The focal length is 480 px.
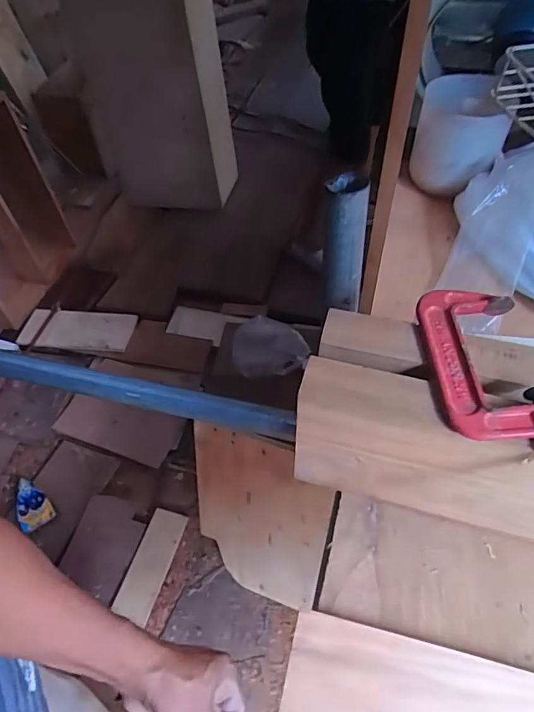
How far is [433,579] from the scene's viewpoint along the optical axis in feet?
1.728

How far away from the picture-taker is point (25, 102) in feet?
6.898

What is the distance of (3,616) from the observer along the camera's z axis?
349 mm

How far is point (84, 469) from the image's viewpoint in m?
1.384

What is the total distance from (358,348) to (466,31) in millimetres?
755

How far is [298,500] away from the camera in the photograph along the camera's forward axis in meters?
0.961

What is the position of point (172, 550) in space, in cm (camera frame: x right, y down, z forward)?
(-24.1, 49.6, 123.7)

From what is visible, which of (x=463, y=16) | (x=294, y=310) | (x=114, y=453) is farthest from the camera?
(x=294, y=310)

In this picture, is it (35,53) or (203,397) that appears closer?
(203,397)

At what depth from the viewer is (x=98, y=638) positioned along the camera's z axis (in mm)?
388

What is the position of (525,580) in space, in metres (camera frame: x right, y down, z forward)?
(0.279, 0.242, 0.523)

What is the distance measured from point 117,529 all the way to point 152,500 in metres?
0.130

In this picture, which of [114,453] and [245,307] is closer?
[114,453]

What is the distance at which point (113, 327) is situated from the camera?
1669 mm

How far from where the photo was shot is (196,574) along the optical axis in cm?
120.4

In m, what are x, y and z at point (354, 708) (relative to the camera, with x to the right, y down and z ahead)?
(0.080, 0.323, 0.444)

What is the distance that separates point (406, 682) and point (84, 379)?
62.3 centimetres

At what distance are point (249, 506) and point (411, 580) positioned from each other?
555 millimetres

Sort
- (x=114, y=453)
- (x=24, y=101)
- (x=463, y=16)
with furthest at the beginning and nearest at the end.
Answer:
(x=24, y=101), (x=114, y=453), (x=463, y=16)

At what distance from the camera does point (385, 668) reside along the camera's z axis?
0.463 metres

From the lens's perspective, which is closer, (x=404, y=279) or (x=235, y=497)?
(x=404, y=279)

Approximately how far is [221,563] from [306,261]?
3.353 ft

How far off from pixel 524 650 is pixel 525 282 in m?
0.474
